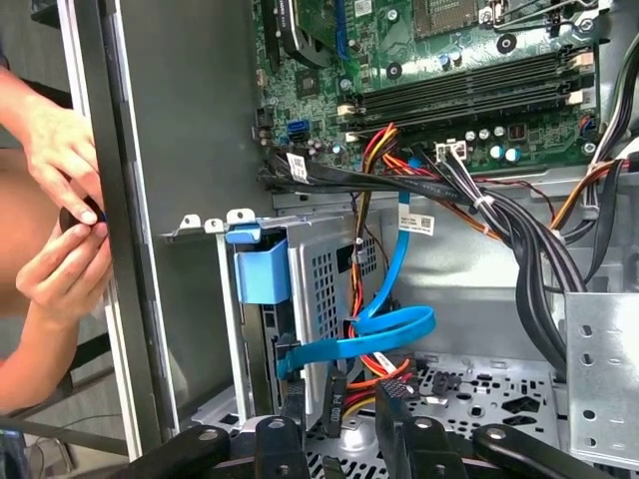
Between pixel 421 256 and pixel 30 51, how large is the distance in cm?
209.6

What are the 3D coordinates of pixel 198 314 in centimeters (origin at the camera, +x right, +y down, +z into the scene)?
(-7.8, 4.6, 25.9)

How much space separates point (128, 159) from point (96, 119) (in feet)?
0.090

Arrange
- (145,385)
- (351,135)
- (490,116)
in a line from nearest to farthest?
(145,385), (490,116), (351,135)

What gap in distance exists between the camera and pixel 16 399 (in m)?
0.594

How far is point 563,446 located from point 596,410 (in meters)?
0.089

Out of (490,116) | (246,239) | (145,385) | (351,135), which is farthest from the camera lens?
(351,135)

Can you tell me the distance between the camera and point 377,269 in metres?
0.297

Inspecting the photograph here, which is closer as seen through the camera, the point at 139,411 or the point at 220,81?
the point at 139,411

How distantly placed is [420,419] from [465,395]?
17.5cm

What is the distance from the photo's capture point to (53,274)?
425 mm

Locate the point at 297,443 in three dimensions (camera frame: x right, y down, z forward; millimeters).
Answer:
(-5, 52, 102)

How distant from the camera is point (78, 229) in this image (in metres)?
0.422

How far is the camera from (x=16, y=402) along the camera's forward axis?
0.598 metres

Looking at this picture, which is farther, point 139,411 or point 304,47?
point 304,47

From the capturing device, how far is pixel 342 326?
25.1 cm

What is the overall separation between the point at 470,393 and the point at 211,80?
288 mm

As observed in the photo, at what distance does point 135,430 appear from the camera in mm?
523

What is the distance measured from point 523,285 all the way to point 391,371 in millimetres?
75

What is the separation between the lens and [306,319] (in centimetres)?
20.5

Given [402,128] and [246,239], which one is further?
[402,128]

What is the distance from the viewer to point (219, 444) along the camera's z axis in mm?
104

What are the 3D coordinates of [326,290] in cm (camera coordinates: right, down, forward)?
(0.6, 2.7, 23.2)
